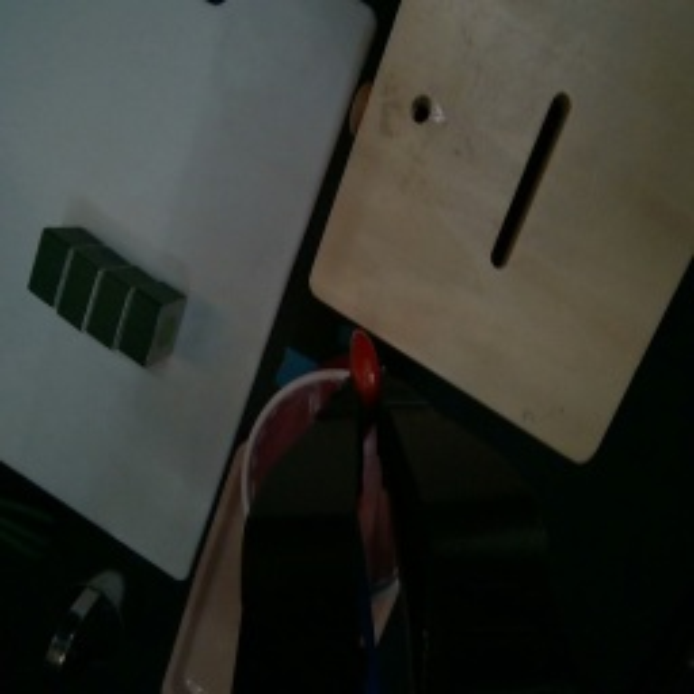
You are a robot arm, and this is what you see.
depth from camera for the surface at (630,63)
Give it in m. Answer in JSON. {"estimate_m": 0.183}
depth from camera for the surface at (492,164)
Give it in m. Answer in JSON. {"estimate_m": 0.194}
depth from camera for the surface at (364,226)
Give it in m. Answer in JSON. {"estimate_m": 0.202}
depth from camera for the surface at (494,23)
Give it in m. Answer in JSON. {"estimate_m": 0.185}
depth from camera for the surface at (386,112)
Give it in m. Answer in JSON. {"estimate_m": 0.194}
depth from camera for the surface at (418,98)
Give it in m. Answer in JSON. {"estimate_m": 0.193}
